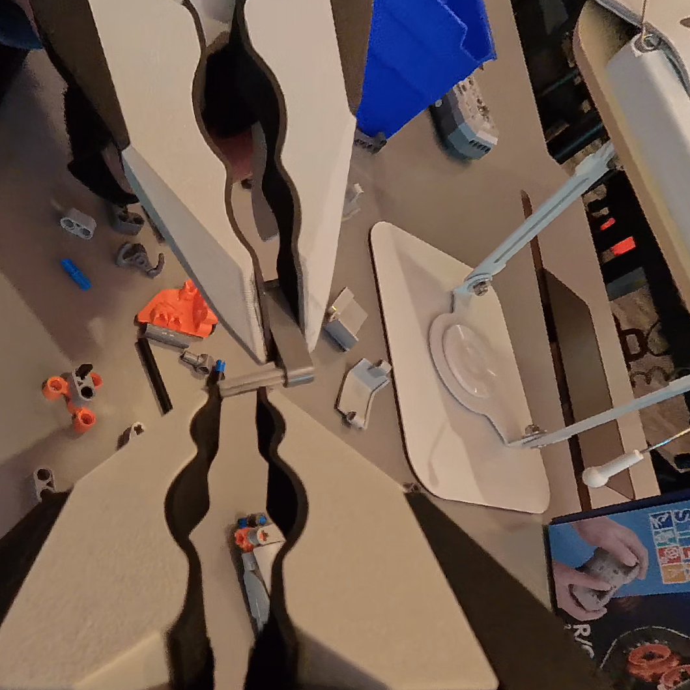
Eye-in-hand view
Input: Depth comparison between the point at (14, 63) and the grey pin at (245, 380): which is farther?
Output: The point at (14, 63).
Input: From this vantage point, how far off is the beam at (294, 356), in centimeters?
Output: 14.3 cm.
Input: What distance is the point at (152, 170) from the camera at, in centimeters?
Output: 13.6 cm.
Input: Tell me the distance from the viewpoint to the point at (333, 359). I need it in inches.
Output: 13.4 in.
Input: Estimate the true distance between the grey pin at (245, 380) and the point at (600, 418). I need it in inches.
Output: 11.9 in.
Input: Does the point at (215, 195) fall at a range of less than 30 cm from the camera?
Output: Yes.
